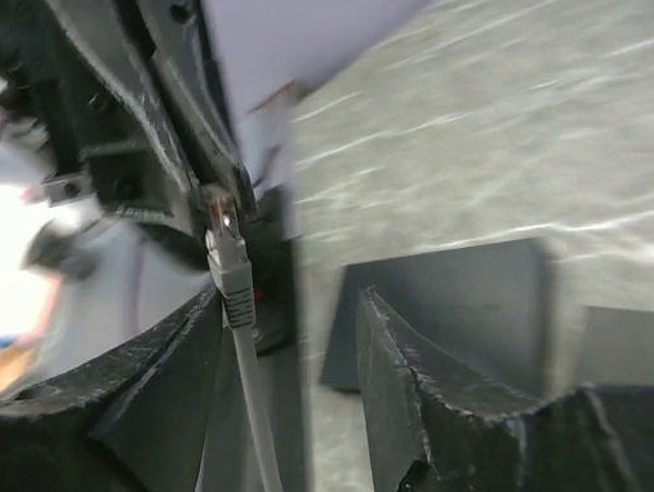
Query: Which of the spot at pixel [303, 155] and the spot at pixel [143, 102] is the camera farther from?
Result: The spot at pixel [303, 155] is deeper.
Query: closest to cam between the spot at pixel [387, 444] and the spot at pixel [561, 224]?
Result: It's the spot at pixel [387, 444].
Query: Which is nearer to us in this shot, the spot at pixel [457, 146] or the spot at pixel [459, 314]?
Result: It looks like the spot at pixel [459, 314] is nearer.
